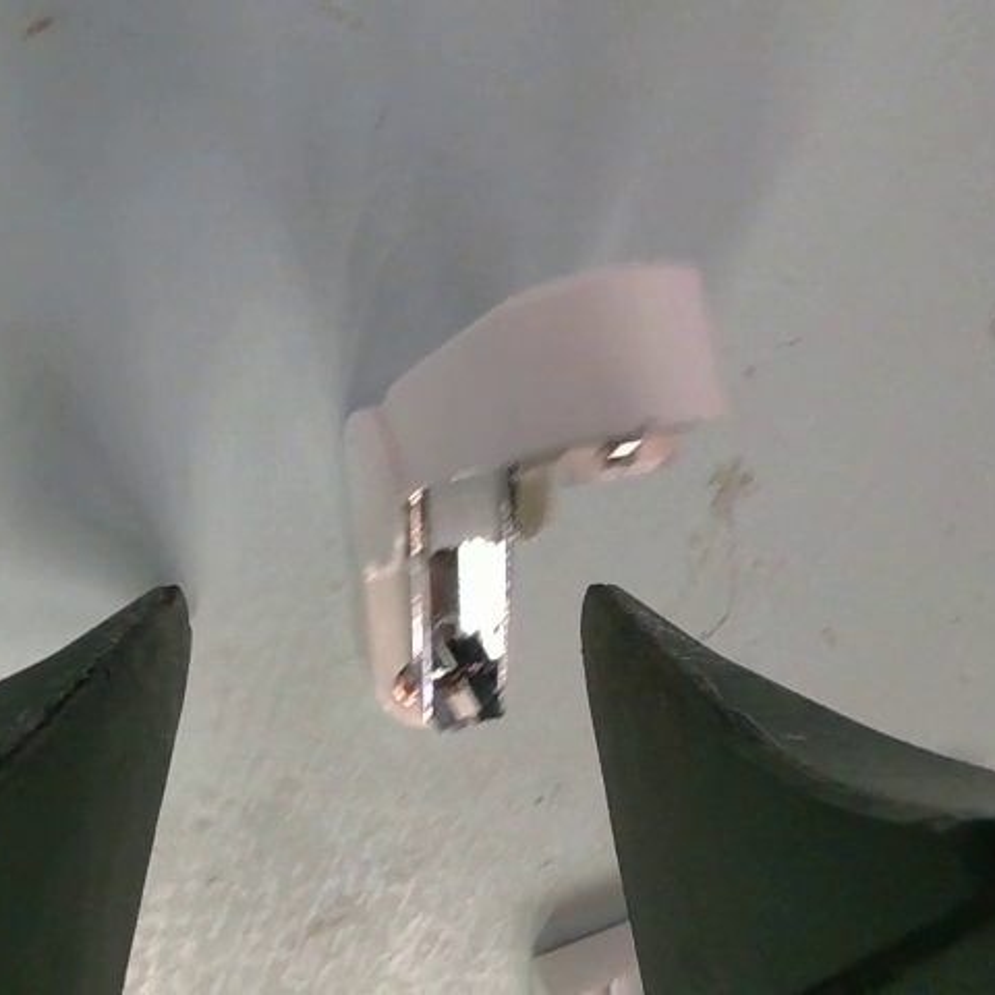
the small white stapler near [457, 602] sideways correction: right 1.2 centimeters
depth reading for the small white stapler near [457, 602]: 14.9 centimeters
